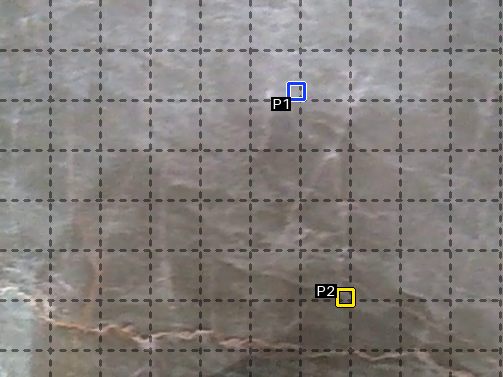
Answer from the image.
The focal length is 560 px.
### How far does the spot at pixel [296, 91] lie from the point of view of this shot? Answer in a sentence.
Relative to the camera, the spot at pixel [296, 91] sits at a depth of 9.6 cm.

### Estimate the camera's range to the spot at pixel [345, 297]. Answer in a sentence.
Along the camera's viewing axis, the spot at pixel [345, 297] is 9.7 cm out.

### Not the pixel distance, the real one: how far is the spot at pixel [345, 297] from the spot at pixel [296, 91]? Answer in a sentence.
The straight-line distance between the spot at pixel [345, 297] and the spot at pixel [296, 91] is 3.7 cm.

